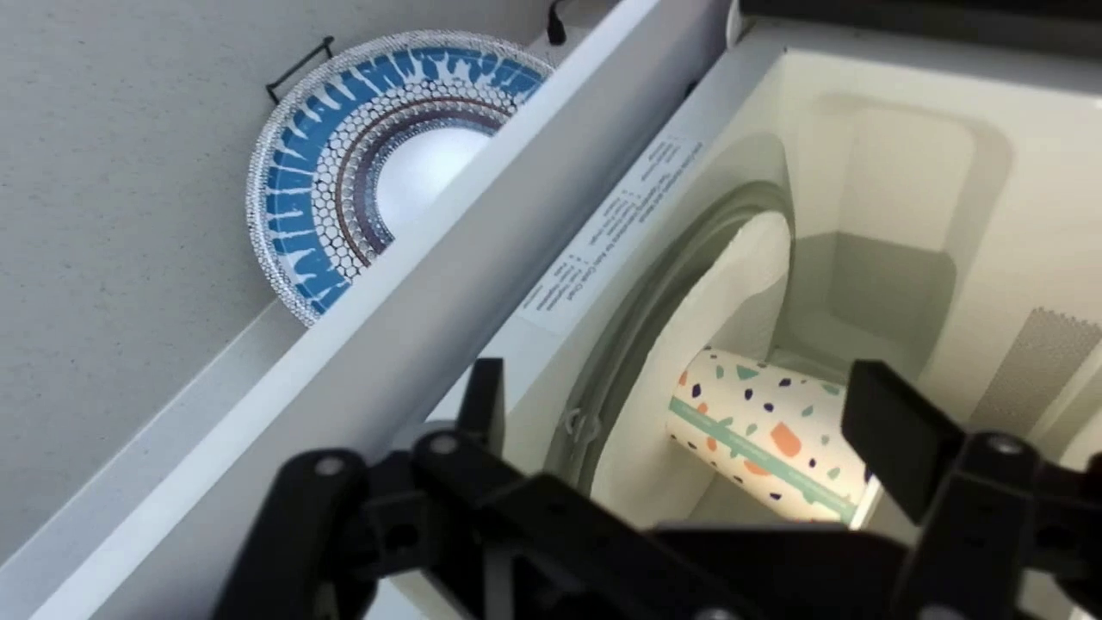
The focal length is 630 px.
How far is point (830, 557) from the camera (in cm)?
9.1
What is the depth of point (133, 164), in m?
0.610
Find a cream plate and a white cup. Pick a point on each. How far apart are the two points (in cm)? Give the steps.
Cream plate: pixel (641, 430), depth: about 33.8 cm
White cup: pixel (765, 430), depth: about 32.6 cm
Gap in the image plane: about 6.2 cm
Depth gap = 33.8 - 32.6 = 1.2 cm
Total distance = sqrt(gap in the image plane^2 + depth gap^2) = sqrt(6.2^2 + 1.2^2) = 6.3 cm
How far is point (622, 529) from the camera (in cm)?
8.8
